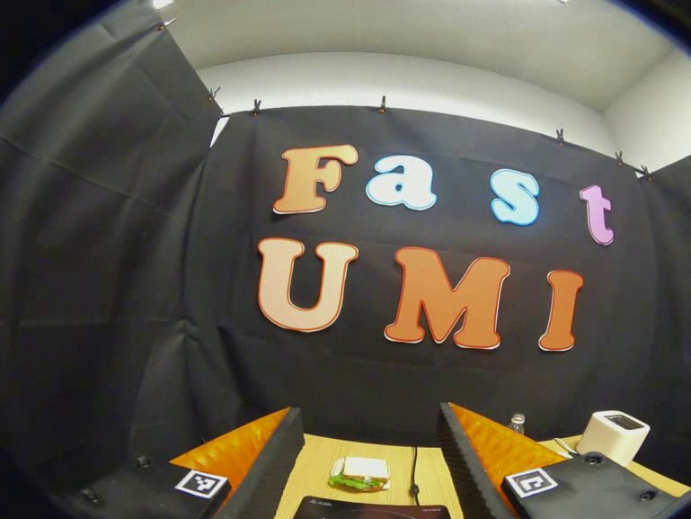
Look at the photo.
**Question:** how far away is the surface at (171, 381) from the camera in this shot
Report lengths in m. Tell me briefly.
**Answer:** Depth: 0.77 metres.

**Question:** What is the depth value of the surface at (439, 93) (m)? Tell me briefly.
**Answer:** 1.11 metres, roughly.

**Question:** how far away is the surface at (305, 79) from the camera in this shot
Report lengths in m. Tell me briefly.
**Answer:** 1.17 metres from the camera.

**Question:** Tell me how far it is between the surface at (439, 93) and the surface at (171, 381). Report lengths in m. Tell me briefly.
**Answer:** 1.75 metres or so.

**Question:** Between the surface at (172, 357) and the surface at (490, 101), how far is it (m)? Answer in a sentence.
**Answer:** They're about 1.83 metres apart.

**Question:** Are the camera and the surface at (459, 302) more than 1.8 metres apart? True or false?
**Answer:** False.

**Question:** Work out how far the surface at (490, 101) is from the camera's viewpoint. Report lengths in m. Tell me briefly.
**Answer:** Somewhere near 1.07 metres.

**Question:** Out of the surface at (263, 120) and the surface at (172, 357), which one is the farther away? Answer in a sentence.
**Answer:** It would be the surface at (263, 120).

